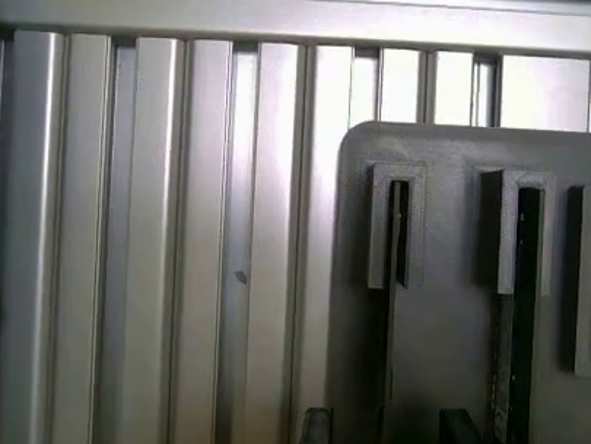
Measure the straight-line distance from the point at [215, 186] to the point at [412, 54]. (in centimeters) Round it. 8 cm.
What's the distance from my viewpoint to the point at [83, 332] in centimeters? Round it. 20 cm.
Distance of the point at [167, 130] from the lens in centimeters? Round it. 19 cm.
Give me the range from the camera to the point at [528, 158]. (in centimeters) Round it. 18 cm.
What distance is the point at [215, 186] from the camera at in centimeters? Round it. 19 cm.
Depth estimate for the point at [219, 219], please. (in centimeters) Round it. 19 cm.
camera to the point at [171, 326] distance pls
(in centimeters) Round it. 20 cm.
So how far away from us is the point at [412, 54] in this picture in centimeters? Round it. 19 cm.
